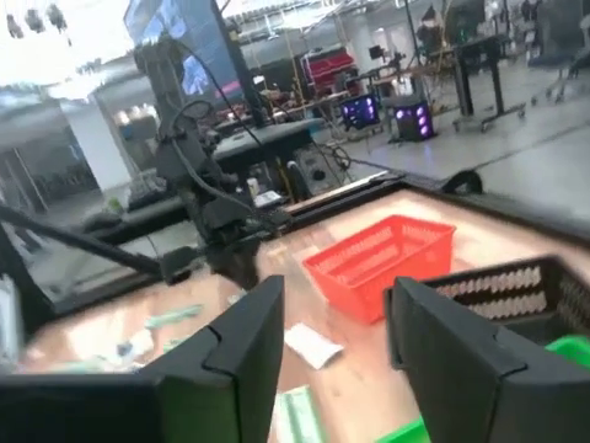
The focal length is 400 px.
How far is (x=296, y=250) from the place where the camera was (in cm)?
68.5

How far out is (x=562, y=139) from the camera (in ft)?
11.128

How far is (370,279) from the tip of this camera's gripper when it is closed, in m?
0.298

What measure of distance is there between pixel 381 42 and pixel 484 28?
3.552ft

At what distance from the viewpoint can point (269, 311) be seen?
83 mm

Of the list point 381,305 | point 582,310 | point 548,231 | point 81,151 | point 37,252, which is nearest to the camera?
point 582,310

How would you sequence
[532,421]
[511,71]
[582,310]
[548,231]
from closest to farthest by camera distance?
[532,421] < [582,310] < [548,231] < [511,71]

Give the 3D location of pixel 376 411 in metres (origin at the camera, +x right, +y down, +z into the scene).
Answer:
(0.065, 0.151, 0.312)

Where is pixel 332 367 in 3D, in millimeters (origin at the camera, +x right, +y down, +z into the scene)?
(36, 139, 380)

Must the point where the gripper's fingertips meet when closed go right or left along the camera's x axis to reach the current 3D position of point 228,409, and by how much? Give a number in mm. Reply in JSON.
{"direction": "left", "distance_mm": 23}

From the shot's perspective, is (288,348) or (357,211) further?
(357,211)

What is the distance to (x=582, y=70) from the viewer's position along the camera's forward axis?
13.269 feet

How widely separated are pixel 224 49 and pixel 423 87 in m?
3.231

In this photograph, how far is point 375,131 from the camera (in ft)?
12.876

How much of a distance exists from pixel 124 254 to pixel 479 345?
767 mm

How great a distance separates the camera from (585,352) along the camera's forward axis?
23.6 centimetres

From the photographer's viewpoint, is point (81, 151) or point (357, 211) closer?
point (357, 211)

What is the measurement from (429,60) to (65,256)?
3.928 meters

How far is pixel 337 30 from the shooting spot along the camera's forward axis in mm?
3660

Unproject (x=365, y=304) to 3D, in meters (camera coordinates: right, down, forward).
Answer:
(0.073, 0.086, 0.409)

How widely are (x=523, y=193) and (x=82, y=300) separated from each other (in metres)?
2.724

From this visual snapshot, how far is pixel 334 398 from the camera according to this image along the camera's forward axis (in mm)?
341

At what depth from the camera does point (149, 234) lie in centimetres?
107.7

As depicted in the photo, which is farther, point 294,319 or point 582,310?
point 294,319

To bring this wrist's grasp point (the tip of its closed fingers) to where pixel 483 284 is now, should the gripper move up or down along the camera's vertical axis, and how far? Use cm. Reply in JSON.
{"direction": "down", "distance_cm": 3.8}

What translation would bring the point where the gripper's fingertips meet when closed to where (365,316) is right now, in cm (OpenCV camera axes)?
(6.1, 8.1, 30.8)

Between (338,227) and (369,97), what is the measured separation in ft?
11.132
